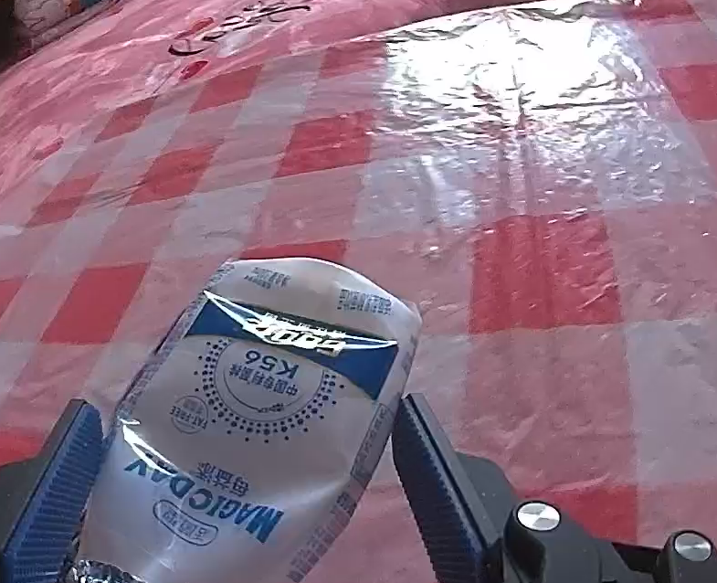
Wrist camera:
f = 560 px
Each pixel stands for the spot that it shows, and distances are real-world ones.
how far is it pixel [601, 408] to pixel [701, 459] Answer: 0.037 meters
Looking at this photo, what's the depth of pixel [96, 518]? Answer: 0.092 meters
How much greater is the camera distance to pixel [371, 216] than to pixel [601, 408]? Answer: 0.096 meters
